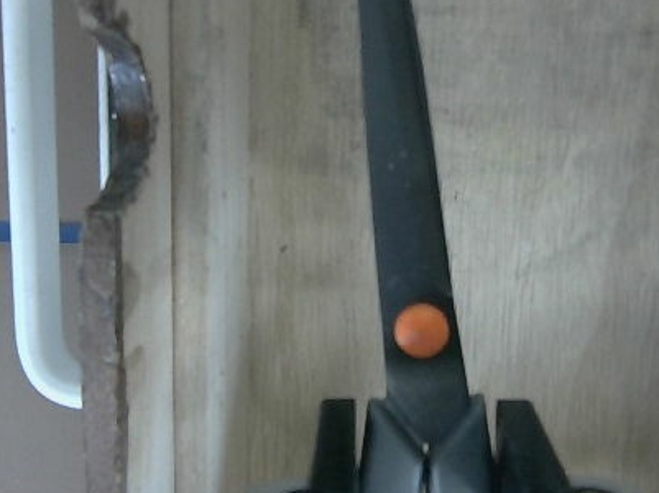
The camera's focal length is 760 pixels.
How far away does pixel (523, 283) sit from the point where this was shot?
Around 8.6 in.
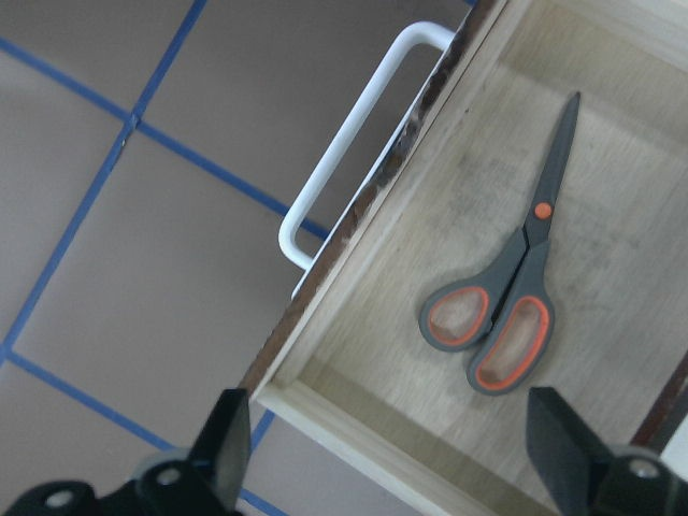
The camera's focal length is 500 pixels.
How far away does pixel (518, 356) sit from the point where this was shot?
Around 12.3 in.
